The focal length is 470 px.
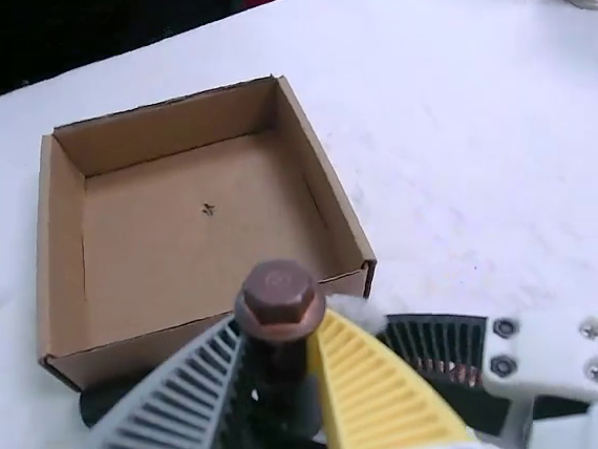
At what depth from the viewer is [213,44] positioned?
401 mm

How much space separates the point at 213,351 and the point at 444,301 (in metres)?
0.170

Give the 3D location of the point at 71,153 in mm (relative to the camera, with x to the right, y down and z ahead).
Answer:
(-144, -45, 300)

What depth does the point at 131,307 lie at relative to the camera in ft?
0.846

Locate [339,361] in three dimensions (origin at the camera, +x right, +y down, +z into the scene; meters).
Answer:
(0.008, 0.029, 0.099)

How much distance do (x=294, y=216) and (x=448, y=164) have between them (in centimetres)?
10.5

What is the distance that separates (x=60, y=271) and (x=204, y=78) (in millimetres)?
201

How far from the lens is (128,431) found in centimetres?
8.0

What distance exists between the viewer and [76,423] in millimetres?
227

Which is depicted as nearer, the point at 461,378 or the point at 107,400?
the point at 461,378

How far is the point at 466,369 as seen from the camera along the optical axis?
0.126 m

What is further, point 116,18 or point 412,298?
point 116,18

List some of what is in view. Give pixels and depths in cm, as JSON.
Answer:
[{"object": "cardboard box", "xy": [62, 249], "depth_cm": 24.6}]

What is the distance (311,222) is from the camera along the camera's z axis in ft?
0.917

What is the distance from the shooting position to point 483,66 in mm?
355

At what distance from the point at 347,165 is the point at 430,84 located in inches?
3.94

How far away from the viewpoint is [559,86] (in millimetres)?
335

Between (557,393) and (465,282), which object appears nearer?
(557,393)
